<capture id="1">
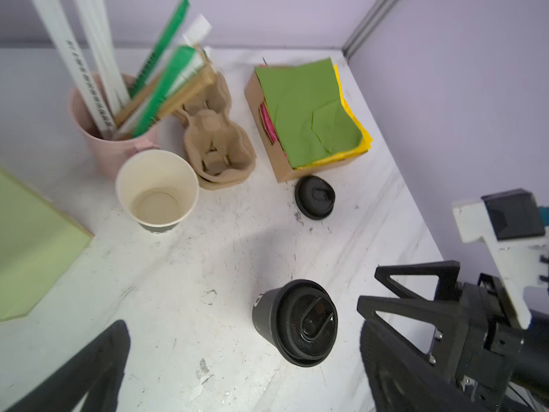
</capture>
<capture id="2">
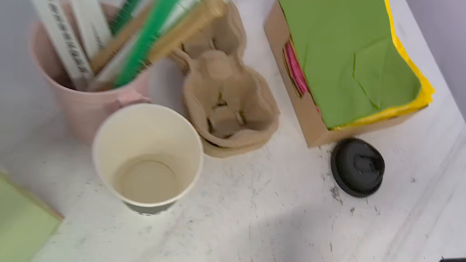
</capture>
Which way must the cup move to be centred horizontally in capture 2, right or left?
Right

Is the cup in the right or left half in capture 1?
Left

